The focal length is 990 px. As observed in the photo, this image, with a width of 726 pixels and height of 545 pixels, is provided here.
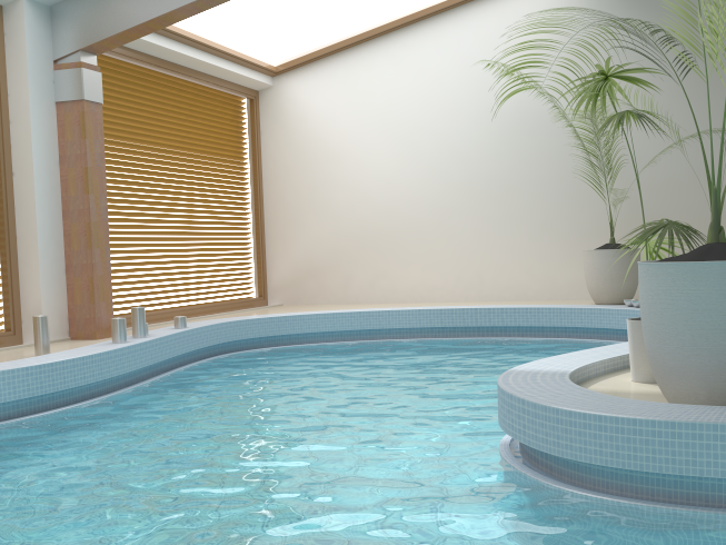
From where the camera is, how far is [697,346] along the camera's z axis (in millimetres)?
3990

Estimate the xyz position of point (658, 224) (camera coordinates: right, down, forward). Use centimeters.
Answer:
(146, -24, 485)

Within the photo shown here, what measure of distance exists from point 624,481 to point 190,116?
31.9 ft

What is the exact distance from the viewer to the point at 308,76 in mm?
13688

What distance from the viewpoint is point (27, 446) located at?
17.5ft

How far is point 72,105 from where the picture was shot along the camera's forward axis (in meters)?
9.12

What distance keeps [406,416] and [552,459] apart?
1725 millimetres

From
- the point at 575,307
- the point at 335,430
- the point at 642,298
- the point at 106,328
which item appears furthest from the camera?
the point at 575,307

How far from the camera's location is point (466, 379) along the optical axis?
735 cm

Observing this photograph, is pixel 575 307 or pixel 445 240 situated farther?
pixel 445 240

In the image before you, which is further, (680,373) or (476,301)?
(476,301)

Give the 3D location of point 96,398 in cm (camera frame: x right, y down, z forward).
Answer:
(-190, 90, 703)

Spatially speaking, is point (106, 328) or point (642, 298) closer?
point (642, 298)

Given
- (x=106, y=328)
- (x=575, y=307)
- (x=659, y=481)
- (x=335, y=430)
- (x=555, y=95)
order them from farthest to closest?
(x=555, y=95) > (x=575, y=307) > (x=106, y=328) > (x=335, y=430) > (x=659, y=481)

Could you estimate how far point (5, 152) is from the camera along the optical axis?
8820 millimetres

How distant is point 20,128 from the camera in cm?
886

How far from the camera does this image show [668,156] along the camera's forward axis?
480 inches

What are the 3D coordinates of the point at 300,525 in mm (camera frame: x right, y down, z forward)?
(-228, 927, 3578)

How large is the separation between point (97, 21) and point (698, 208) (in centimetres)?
735

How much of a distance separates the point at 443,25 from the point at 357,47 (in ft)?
3.96

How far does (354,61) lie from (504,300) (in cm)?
381

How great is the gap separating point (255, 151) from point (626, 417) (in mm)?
10687

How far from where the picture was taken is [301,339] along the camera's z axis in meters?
10.7
